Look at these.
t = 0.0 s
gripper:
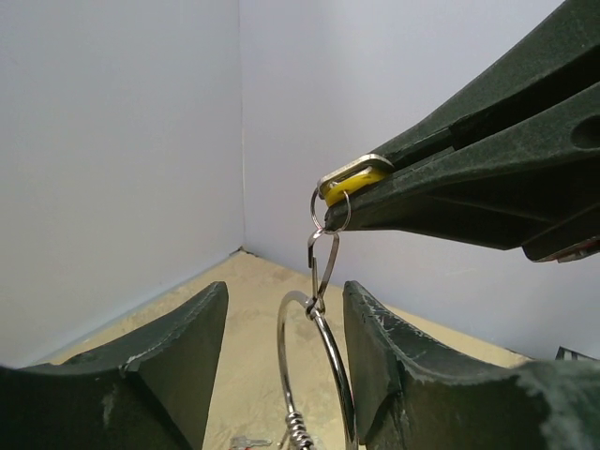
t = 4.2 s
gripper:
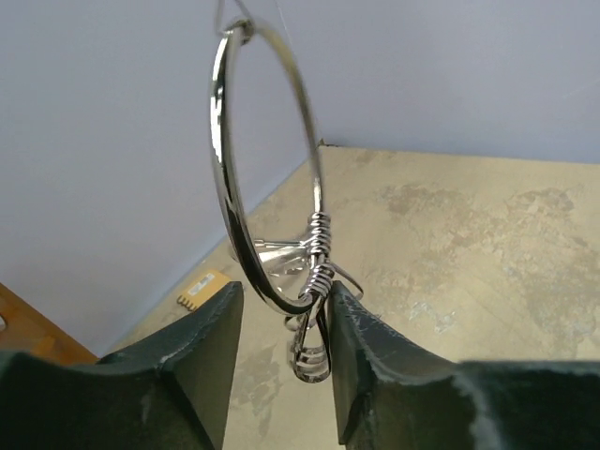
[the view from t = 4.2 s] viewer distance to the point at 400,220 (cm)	60.4
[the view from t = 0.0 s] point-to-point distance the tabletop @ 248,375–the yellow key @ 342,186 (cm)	52.1
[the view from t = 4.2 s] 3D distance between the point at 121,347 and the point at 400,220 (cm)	51.3
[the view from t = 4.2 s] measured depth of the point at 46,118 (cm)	52.0
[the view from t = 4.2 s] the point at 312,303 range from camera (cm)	13.4
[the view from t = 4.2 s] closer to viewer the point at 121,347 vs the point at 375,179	point at 121,347
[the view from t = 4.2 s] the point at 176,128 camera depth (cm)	66.2
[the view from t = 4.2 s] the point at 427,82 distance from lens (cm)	67.2
